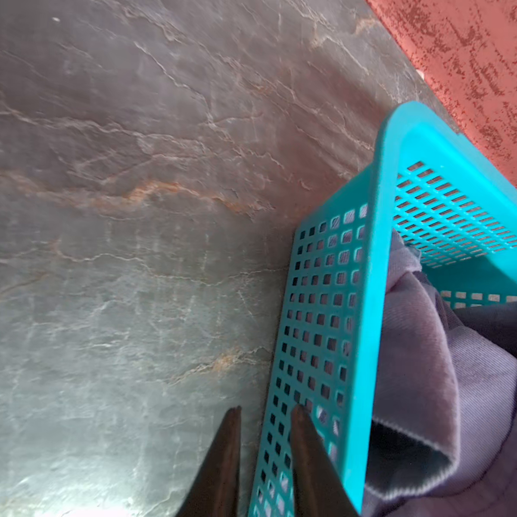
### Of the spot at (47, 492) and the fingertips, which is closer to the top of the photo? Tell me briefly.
The fingertips are nearer the top of the photo than the spot at (47, 492).

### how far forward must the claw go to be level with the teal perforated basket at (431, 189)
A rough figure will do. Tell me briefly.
Something like 127 mm.

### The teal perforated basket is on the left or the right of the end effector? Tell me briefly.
From what I can see, right.

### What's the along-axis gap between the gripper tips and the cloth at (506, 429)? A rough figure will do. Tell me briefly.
Close to 49 mm.

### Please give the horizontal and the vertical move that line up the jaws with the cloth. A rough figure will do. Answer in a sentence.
144 mm to the right and 78 mm down should do it.

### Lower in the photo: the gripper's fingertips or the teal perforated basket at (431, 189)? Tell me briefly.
The gripper's fingertips are lower in the photo.

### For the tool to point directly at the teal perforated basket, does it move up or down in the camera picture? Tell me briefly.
Up, as the camera sees it.

